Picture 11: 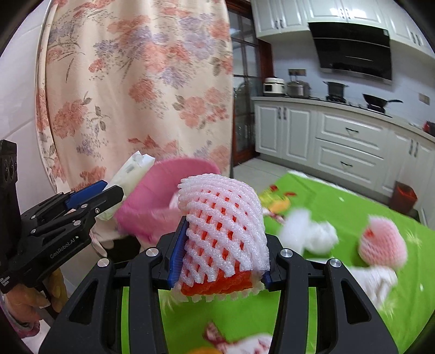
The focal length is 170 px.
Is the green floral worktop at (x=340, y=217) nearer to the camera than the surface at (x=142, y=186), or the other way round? green floral worktop at (x=340, y=217)
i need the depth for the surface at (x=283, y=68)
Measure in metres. 1.786
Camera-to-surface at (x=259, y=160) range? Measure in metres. 2.086
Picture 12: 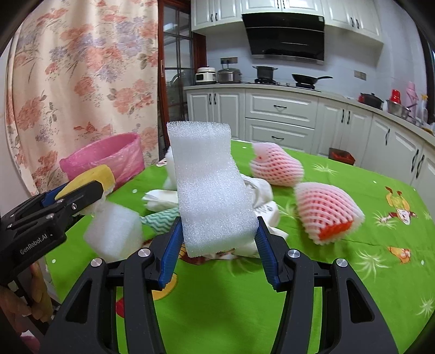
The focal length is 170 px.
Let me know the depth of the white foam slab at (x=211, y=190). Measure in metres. 0.119
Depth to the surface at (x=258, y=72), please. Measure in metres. 1.541
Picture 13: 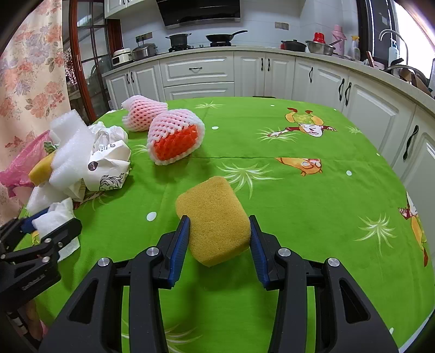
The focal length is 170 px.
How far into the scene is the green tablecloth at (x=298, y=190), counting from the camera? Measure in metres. 0.180
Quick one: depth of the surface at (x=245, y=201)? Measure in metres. 0.174
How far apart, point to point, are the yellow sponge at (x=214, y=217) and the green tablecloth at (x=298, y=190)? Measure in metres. 0.117
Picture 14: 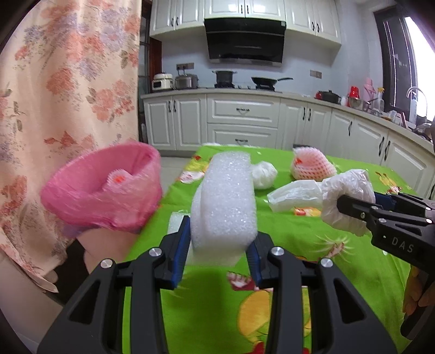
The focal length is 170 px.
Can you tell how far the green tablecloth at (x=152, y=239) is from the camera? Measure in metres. 0.212
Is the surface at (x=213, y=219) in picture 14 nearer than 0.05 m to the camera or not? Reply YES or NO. NO.
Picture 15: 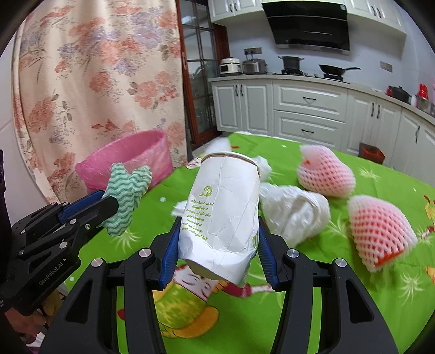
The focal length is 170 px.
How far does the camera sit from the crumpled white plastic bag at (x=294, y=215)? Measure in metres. 0.167
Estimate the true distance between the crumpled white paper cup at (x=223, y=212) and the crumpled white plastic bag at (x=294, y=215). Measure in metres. 0.104
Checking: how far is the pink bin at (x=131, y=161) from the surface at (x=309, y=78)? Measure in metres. 1.546
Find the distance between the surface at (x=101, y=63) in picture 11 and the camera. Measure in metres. 0.291
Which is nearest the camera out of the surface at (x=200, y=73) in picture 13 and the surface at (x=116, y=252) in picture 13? surface at (x=116, y=252) in picture 13
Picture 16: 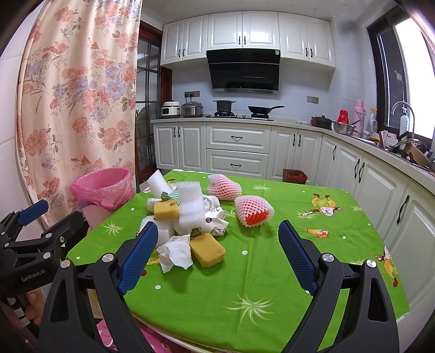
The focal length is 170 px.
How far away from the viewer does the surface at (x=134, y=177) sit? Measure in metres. 0.901
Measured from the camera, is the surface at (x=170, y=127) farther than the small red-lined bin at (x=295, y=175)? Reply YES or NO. YES.
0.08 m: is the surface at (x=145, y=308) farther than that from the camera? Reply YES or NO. YES.
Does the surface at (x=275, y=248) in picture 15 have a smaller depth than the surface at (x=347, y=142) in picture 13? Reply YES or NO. YES.
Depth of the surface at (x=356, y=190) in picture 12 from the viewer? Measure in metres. 0.280
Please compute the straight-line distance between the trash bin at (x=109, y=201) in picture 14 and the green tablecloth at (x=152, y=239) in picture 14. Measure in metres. 0.080
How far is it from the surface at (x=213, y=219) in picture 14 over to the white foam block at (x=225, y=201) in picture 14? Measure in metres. 0.013
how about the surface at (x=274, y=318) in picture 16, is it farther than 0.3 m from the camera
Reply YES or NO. NO.
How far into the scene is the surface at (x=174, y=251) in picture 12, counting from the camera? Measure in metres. 0.088
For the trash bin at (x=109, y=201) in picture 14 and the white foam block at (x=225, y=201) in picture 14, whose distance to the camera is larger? trash bin
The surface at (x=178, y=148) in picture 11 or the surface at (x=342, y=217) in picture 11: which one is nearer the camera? surface at (x=342, y=217) in picture 11
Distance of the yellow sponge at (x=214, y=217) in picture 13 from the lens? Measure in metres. 0.116
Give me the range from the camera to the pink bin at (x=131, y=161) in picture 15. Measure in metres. 0.277
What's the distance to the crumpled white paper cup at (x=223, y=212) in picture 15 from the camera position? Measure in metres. 0.102
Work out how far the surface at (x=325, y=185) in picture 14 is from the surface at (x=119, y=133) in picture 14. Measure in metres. 0.615
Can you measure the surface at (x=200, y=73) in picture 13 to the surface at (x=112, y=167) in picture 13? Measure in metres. 1.568
